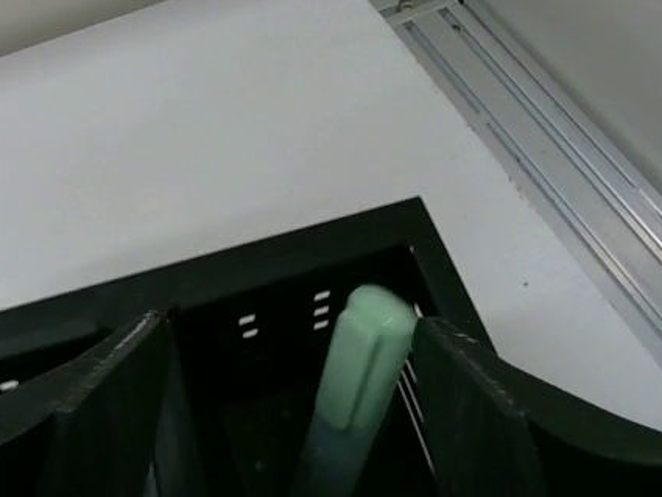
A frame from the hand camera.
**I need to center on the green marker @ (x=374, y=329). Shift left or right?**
right

